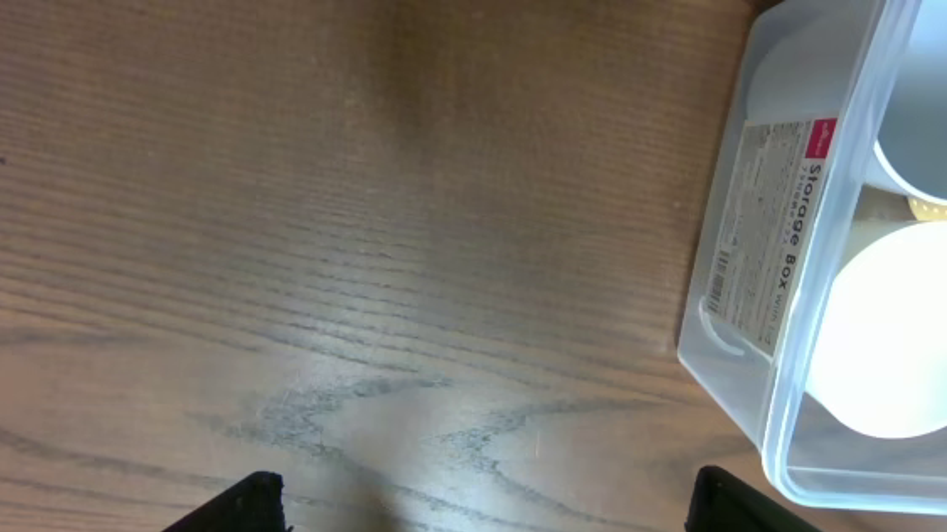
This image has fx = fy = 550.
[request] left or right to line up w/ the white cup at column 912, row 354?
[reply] right
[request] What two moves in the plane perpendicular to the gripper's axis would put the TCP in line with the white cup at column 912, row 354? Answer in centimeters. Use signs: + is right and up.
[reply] 14.9, -2.4
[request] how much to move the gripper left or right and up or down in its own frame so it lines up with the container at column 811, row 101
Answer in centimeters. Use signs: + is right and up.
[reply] 11.8, 5.3
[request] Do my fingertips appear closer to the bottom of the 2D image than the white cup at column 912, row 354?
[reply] yes
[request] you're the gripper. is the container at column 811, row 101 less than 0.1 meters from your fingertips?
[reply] no
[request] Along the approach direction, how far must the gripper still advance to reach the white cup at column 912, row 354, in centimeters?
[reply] 8.7
